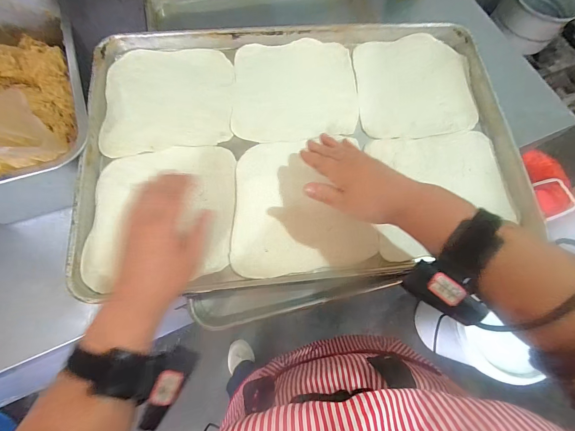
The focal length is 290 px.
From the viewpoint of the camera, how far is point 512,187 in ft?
1.390

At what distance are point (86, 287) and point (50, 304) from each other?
0.329 m

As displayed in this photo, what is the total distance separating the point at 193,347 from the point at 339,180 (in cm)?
107.1

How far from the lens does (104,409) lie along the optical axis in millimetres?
243

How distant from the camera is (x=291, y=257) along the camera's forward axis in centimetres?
38.3

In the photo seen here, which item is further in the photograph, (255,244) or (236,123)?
(236,123)

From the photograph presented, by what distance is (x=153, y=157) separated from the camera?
16.14 inches

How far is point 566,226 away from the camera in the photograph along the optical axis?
1196mm

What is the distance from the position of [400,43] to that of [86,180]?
20.88 inches

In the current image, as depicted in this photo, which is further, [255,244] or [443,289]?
[255,244]

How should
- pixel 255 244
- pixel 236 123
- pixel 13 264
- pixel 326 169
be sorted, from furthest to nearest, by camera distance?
pixel 13 264
pixel 236 123
pixel 255 244
pixel 326 169

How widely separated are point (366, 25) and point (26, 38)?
0.602m

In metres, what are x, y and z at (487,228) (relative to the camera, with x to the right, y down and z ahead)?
(0.175, 0.012, 0.256)

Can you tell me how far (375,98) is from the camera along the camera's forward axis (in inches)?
18.43

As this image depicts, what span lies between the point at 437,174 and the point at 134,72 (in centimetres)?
48.9

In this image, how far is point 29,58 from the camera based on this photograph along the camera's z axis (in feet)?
1.582

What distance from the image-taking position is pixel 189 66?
475mm

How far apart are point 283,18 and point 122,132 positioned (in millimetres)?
418

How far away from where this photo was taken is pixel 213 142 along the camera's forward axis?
42.8cm

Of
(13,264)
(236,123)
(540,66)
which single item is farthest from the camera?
(540,66)

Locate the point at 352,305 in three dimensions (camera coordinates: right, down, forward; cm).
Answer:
(27.6, 38.2, 124.7)

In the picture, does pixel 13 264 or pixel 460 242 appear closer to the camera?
pixel 460 242

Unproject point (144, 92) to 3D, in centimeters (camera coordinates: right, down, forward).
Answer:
(-21.9, -18.9, 45.0)
